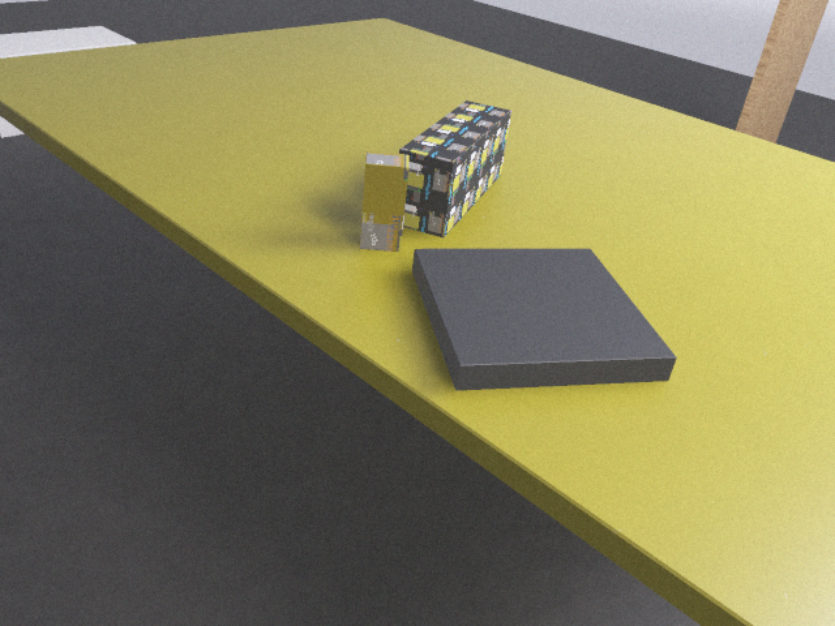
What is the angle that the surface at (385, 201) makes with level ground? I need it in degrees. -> 90°.
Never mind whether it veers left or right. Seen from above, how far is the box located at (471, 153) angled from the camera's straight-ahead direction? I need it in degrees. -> 19°.
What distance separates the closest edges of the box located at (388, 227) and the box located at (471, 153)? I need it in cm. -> 2.7 cm.
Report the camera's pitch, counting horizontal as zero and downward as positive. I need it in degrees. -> 33°.
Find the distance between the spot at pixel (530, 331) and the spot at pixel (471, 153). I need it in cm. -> 30.5 cm.
